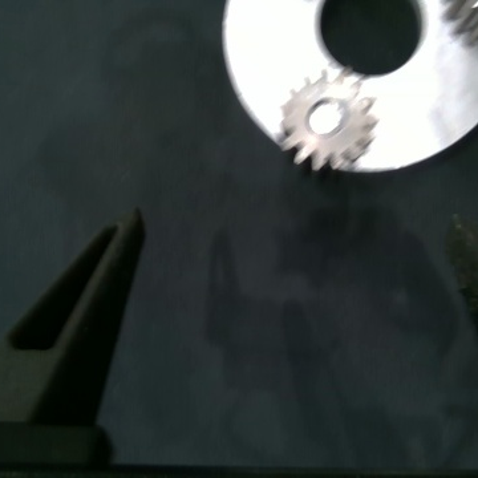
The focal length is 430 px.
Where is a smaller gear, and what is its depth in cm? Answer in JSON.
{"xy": [328, 120], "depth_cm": 18.0}
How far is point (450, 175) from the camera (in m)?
0.213
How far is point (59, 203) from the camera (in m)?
0.233
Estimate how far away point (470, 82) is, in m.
0.199
